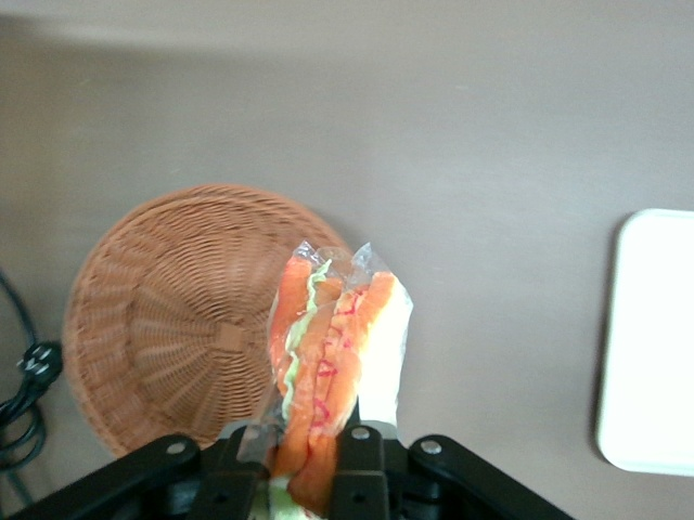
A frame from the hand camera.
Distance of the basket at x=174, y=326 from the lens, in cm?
42.0 centimeters
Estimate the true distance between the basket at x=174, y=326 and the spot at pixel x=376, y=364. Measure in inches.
13.1 inches
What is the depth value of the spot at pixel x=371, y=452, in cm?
10.8 centimeters
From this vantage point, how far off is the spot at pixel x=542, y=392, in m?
0.434 meters
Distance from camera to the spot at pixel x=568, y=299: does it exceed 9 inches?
yep
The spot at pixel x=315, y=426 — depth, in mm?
115 millimeters
